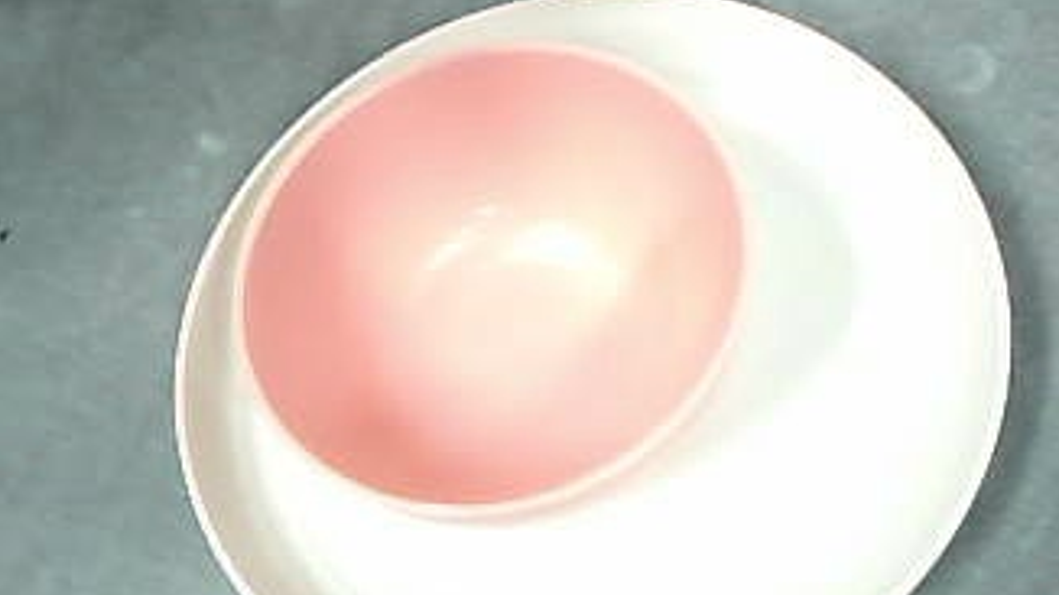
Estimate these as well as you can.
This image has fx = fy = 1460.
Prompt: how wide is the bowl at <488, 281>, more than 8 centimeters?
Response: yes

Prompt: What's the camera depth reading for the bowl at <488, 281>, in cm?
Response: 40.0 centimeters

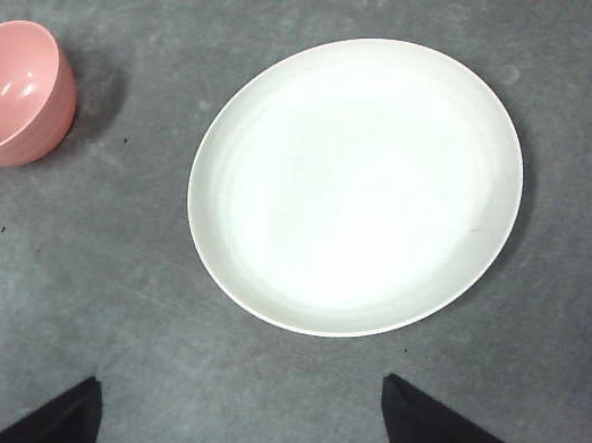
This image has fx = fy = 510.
Prompt: how wide is the plate at <355, 185>, more than 8.7 centimeters?
Response: yes

Prompt: What's the camera depth reading for the plate at <355, 185>, in cm?
Response: 33.7 centimeters

